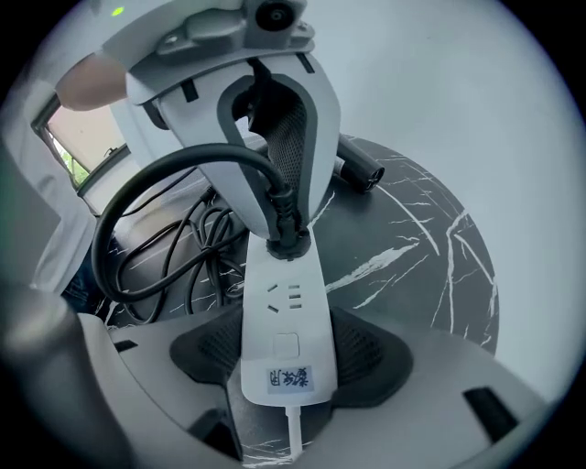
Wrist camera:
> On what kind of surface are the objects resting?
They are resting on a dark, rounded tabletop with a white-veined, marble-like pattern.
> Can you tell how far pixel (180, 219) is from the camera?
About 0.200 m.
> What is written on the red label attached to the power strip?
The label is not red; it is pale with dark handwriting.
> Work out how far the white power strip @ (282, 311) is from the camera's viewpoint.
About 0.086 m.
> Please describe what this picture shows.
A wide-angle view shows a robotic gripper at a white power strip with a black plug and cable, on a dark table with white veining, while part of a person is visible at the left.
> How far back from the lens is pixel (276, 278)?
About 0.098 m.
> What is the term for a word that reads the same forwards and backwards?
A palindrome.
